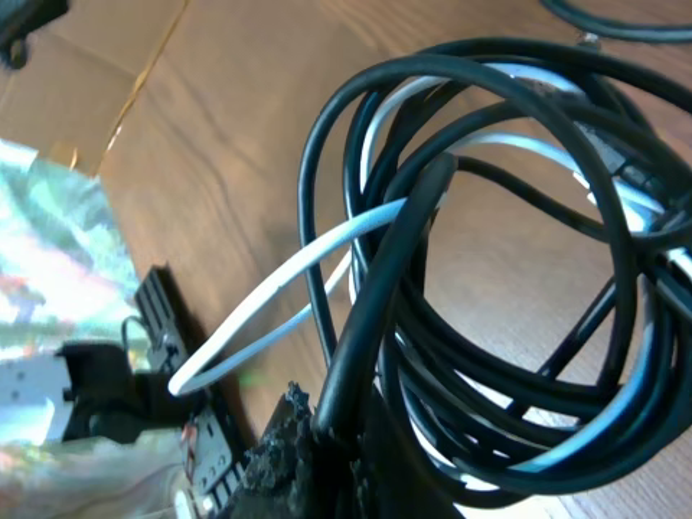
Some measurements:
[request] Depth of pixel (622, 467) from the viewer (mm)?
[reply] 124 millimeters
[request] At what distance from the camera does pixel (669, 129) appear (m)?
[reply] 0.308 meters
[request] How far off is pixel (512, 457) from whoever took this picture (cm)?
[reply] 12.7 centimeters
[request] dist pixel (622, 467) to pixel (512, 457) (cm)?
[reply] 2.7 centimeters
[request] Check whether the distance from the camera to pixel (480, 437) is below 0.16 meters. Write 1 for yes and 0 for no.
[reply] 1
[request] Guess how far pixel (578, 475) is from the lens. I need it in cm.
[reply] 12.3 centimeters
